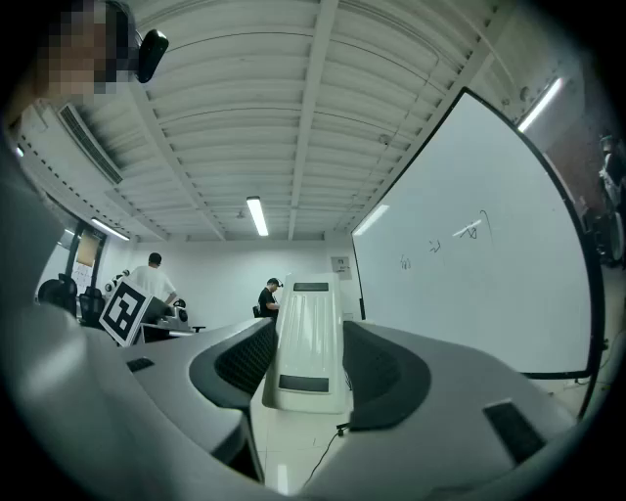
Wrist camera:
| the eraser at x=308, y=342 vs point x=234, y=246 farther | point x=234, y=246 |
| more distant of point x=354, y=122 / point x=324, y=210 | point x=324, y=210 |
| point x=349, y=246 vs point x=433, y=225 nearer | point x=433, y=225 |
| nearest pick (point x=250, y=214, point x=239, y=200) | point x=239, y=200 |
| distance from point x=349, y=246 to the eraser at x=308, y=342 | 3.66 m |
